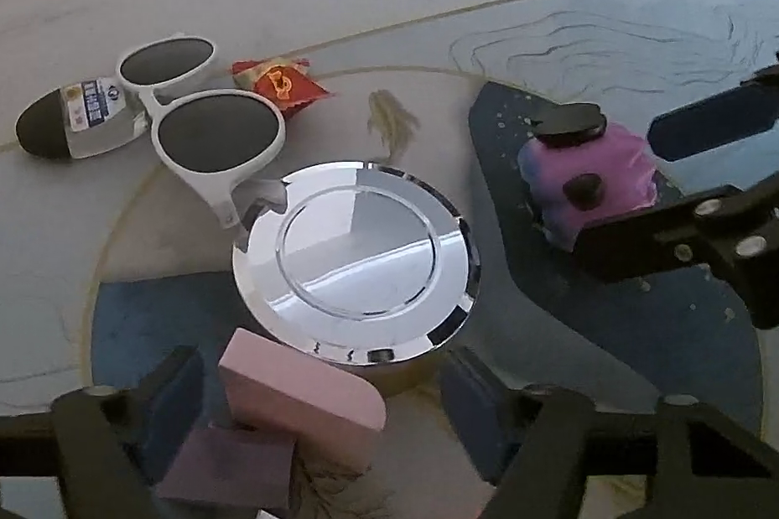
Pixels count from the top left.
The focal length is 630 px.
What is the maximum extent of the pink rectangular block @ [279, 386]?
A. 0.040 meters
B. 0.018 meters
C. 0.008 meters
A. 0.040 meters
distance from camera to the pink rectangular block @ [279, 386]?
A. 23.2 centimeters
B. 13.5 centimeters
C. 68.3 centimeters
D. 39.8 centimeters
B. 13.5 centimeters
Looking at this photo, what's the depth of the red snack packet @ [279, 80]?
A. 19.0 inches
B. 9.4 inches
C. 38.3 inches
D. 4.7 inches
B. 9.4 inches
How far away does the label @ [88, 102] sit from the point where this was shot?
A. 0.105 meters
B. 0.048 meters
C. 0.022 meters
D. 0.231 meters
D. 0.231 meters
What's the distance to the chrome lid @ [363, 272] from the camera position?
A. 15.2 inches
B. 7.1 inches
B. 7.1 inches
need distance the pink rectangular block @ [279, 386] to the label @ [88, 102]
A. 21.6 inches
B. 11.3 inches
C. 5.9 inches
C. 5.9 inches
